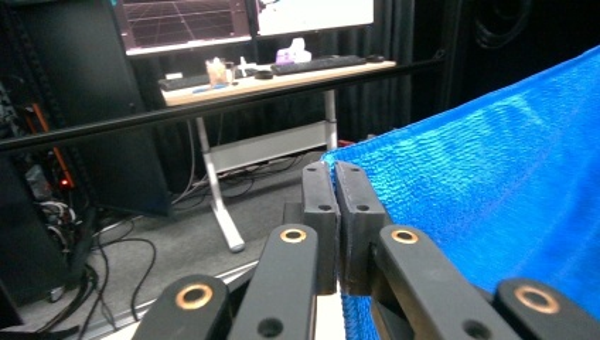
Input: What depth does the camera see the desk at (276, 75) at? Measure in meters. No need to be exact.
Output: Around 1.33 meters
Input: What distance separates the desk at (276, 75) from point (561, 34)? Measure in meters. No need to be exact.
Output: Around 1.07 meters
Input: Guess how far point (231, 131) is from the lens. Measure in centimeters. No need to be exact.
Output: Around 202 centimeters
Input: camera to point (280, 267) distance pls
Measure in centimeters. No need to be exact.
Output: Around 6 centimeters
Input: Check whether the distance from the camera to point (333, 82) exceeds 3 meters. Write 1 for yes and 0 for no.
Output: 0
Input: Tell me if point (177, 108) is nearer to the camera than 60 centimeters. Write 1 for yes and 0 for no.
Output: 0
